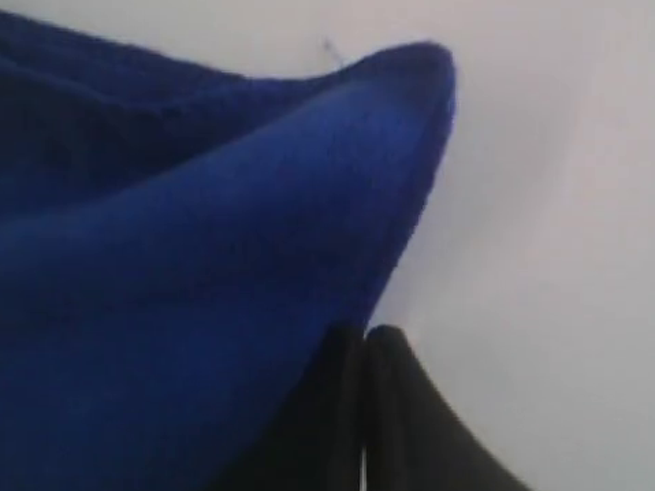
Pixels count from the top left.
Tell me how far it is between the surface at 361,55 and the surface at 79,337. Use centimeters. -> Approx. 8.7 centimeters.
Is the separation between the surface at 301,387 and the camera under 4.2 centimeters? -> No.
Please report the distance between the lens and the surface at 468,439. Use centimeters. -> Approx. 8.3 centimeters.
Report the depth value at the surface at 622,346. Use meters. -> Approx. 0.134 meters.
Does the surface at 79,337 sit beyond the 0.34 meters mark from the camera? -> No.
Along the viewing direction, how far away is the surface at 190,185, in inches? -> Approx. 5.6 inches.
